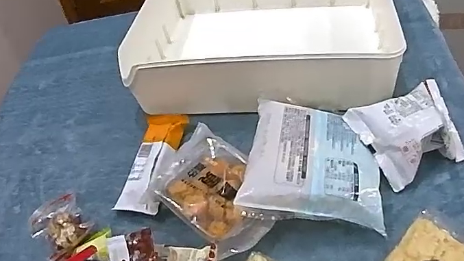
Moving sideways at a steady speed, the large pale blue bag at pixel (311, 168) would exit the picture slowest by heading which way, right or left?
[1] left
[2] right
[1] left

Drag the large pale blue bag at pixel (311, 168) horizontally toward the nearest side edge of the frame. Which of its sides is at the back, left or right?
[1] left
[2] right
[1] left

